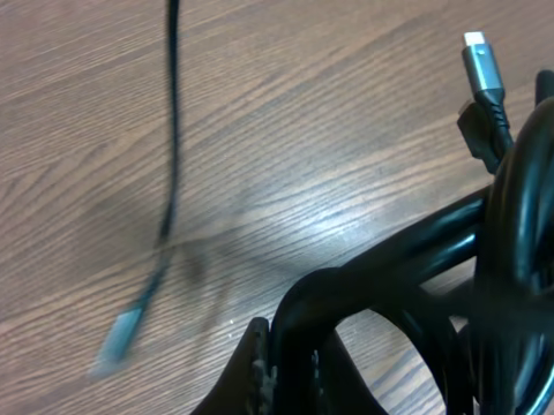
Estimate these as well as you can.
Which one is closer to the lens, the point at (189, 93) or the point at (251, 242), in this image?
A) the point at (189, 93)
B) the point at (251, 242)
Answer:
B
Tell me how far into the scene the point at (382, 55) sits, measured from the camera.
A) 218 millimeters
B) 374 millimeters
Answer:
B
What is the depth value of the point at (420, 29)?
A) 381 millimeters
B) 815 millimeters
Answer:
A
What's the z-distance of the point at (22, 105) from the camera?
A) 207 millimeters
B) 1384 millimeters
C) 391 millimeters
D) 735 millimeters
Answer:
C
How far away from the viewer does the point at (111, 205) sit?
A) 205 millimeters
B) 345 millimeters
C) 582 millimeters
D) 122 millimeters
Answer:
B
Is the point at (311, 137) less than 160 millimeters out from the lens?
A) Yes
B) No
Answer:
B
